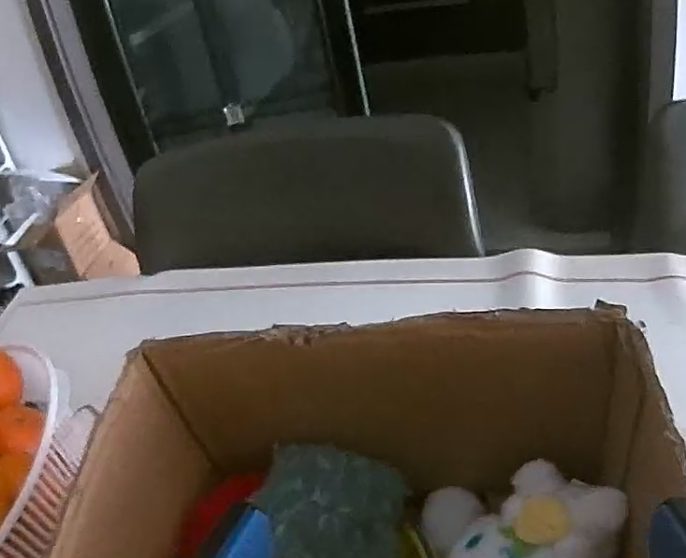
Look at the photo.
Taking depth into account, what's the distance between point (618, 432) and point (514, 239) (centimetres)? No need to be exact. About 153 centimetres.
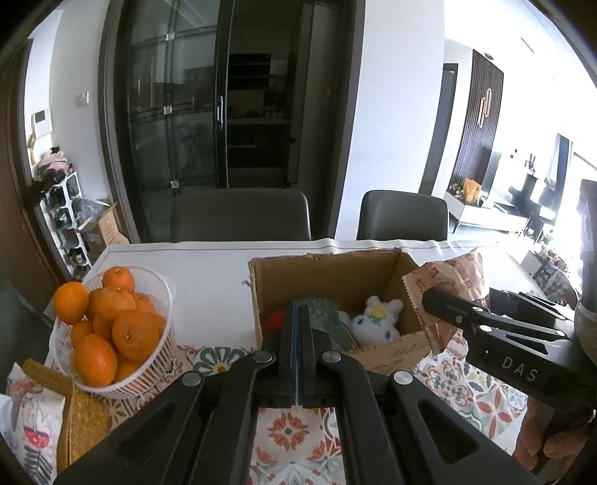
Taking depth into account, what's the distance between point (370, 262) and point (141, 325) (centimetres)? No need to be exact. About 33 centimetres.
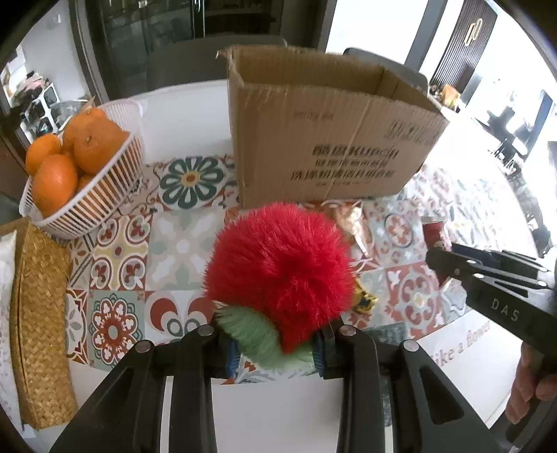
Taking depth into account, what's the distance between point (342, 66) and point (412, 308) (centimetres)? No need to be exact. About 34 centimetres.
